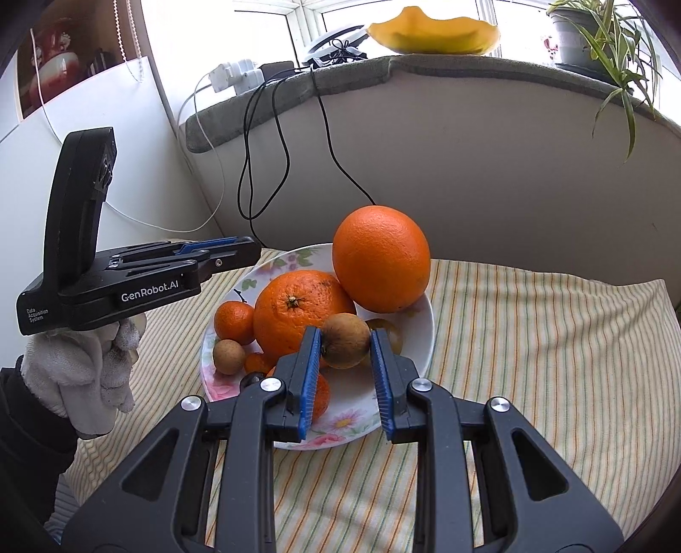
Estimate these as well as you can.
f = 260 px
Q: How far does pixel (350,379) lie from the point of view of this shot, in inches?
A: about 6.5 in
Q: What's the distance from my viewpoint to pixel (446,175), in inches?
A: about 12.4 in
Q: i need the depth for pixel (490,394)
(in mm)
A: about 142 mm
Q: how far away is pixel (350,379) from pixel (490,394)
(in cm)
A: about 9.8 cm
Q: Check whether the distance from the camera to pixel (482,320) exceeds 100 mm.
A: yes
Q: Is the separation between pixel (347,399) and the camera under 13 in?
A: yes
